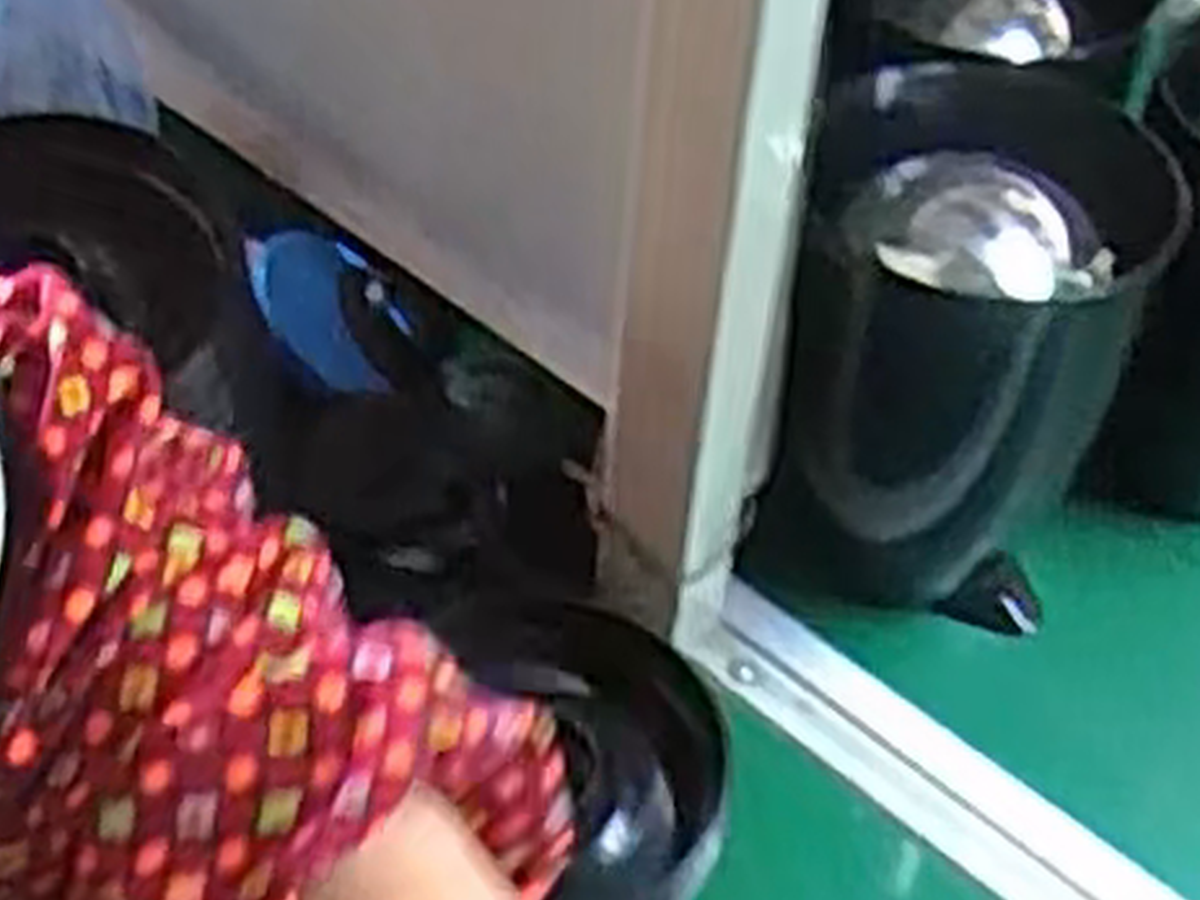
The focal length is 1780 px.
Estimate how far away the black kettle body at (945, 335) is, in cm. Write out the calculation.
Endpoints: (1010, 64), (927, 609)
True span ≈ 20.9 cm
Span in the image = √((1010 - 927)² + (609 - 64)²) = 551 px
Depth = focal length × true span / span in the image = 1780 × 20.9 / 551 = 67.5 cm
